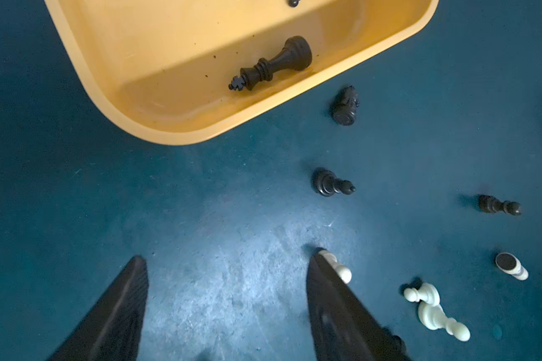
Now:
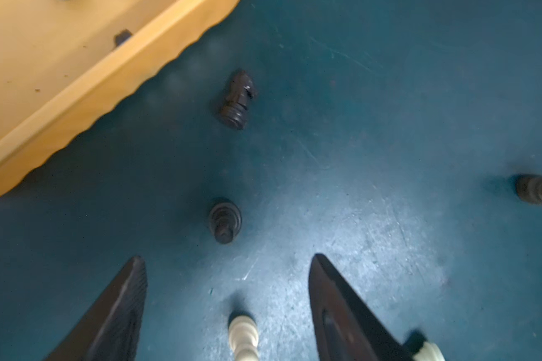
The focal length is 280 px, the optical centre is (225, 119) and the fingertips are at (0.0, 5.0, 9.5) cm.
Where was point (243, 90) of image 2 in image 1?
[353, 99]
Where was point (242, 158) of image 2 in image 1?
[340, 145]
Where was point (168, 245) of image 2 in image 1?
[284, 192]
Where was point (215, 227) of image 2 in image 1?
[323, 186]
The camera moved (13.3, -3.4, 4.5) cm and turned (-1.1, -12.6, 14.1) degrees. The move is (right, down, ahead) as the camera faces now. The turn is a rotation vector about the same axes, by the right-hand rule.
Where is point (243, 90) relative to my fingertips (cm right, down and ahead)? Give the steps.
Same point in image 1: (353, 99)
Lens distortion: small
Corrected for the turn = (353, 99) rotated by (1.1, 12.6, -14.1) degrees = (426, 47)
Disparity in x = 426 − 243 = 183 px
Pixels from centre = 426 − 225 = 201 px
Depth = (focal length × move right − pixels from centre × move ahead) / disparity = (280 × 13.3 − 201 × 4.5) / 183 = (3724 − 904.5) / 183 = 2819.5 / 183 = 15.4 cm
Right of the camera = (x − centre x) × depth / focal length = (243 − 225) × 15.4 / 280 = 1.0 cm
Down from the camera = (y − centre y) × depth / focal length = (90 − 119) × 15.4 / 280 = -1.6 cm
From the fingertips = (right, down, depth) − fingertips = (1.0, -1.6, 15.4) − (0.0, 5.0, 9.5) = (1.0, -6.6, 5.9) cm
Between the fingers? no
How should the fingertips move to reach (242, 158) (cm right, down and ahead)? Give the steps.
Same point in image 1: (340, 145)
Lens distortion: small
Corrected for the turn = (340, 145) rotated by (1.1, 12.6, -14.1) degrees = (423, 102)
Disparity in x = 423 − 242 = 181 px
Pixels from centre = 423 − 225 = 198 px
Depth = (focal length × move right − pixels from centre × move ahead) / disparity = (280 × 13.3 − 198 × 4.5) / 181 = (3724 − 891) / 181 = 2833 / 181 = 15.7 cm
Right of the camera ≈ 0.9 cm
Down from the camera ≈ 2.0 cm
From the fingertips = (right, down, depth) − fingertips = (0.9, 2.0, 15.7) − (0.0, 5.0, 9.5) = (0.9, -3.0, 6.2) cm
Between the fingers? no
